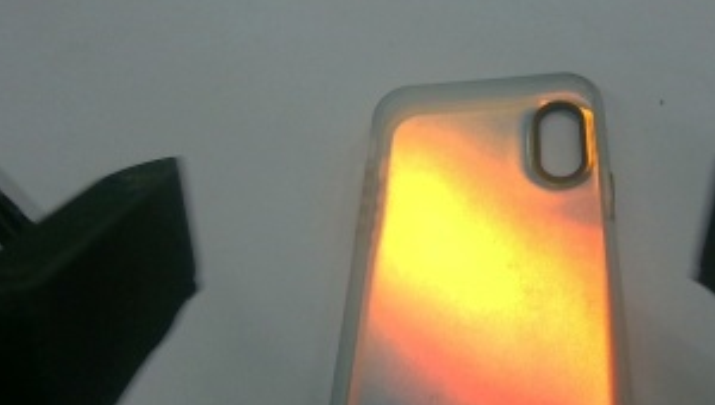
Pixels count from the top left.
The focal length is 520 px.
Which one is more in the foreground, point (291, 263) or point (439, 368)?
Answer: point (439, 368)
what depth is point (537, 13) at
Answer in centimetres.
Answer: 19.1 cm
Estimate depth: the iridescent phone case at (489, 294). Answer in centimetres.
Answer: 14.6 cm
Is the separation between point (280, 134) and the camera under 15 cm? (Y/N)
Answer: N
